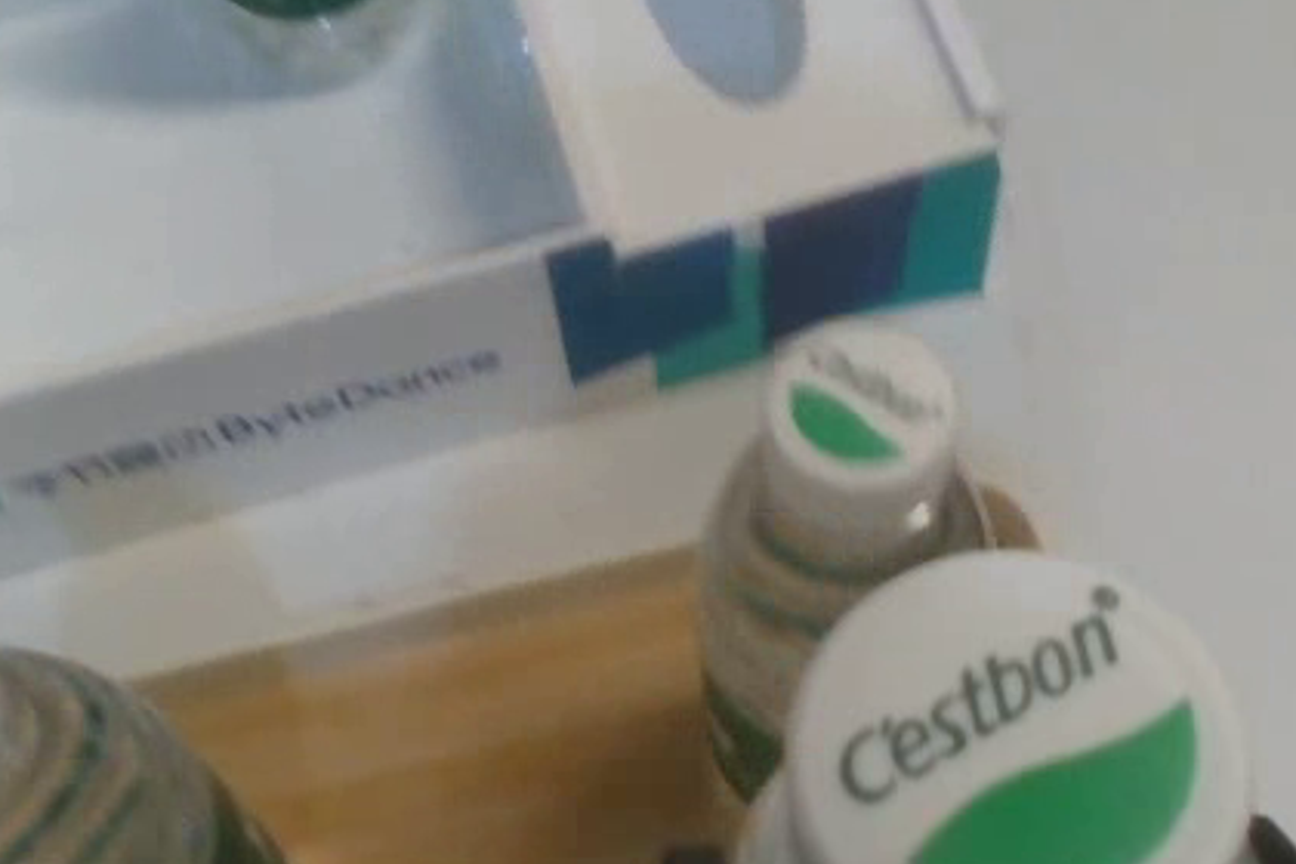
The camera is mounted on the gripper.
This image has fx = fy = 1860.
<question>Suppose a robot labels objects in order along a horizontal pass, and the bottle at (41, 834) gets an earlier label than the white-and-green cap at (862, 396). Did it start at the right or left?</question>
<answer>Left</answer>
<question>If this photo were mirrored left to right, would the bottle at (41, 834) end up on the right half?</question>
<answer>Yes</answer>
<question>From the middle of the image, which direction, left or right, should a sideways sweep go so that it meets the white-and-green cap at (862, 396) on its way to the border?</question>
<answer>Right</answer>
<question>Suppose the image is cut down the middle and the two halves trade places. Would the white cap at (1013, 772) then sit in the left-hand half?</question>
<answer>Yes</answer>
